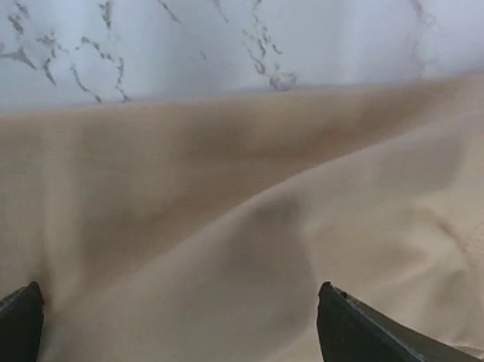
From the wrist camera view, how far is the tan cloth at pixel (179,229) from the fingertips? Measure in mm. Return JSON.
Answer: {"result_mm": 22}
